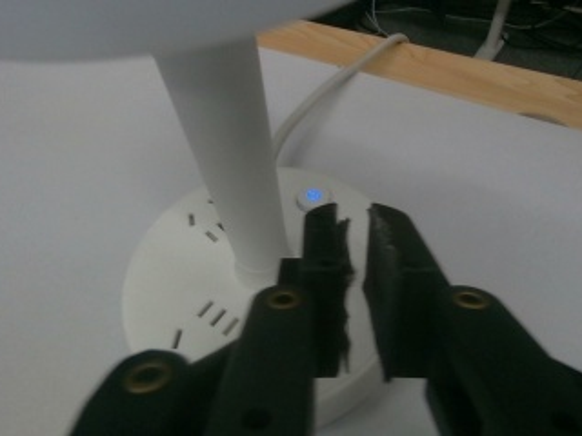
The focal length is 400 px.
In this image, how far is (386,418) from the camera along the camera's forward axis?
0.147 meters

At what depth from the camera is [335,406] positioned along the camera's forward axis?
131 millimetres

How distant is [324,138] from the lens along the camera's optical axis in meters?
0.253

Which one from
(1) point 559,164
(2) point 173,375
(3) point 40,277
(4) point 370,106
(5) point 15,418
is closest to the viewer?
(2) point 173,375

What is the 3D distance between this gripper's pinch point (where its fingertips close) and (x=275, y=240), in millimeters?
31

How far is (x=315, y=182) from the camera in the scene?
18.8cm

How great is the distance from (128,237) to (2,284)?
0.061 meters

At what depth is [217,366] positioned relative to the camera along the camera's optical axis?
0.064 metres

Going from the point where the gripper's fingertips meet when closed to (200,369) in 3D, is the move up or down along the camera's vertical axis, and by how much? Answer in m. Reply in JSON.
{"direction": "down", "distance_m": 0.017}

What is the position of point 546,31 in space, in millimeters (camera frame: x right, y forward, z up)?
(1097, 1623, 802)

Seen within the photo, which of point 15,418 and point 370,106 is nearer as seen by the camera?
point 15,418

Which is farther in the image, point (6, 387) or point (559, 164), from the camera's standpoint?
point (559, 164)

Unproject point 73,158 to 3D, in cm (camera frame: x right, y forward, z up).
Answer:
(-13.8, 25.9, 3.8)

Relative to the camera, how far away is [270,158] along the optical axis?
0.113 m

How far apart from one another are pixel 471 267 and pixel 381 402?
0.258 feet

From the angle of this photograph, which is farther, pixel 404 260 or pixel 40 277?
pixel 40 277

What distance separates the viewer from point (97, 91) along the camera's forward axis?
308 mm

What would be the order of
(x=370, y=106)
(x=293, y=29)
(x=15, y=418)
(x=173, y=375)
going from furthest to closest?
(x=293, y=29) → (x=370, y=106) → (x=15, y=418) → (x=173, y=375)

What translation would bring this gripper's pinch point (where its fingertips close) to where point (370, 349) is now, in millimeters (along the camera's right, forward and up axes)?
(12, 24, -39)

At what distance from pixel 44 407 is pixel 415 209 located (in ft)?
0.623

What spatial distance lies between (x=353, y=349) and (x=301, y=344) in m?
0.084

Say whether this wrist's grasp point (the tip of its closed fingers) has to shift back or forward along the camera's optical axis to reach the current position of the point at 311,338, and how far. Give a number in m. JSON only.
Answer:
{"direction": "back", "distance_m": 0.050}

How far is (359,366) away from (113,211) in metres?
0.163

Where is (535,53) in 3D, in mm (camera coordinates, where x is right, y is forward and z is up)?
(989, 1532, 667)

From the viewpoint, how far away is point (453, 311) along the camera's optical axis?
0.215ft

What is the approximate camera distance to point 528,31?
163.6 cm

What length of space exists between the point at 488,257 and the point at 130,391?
179 mm
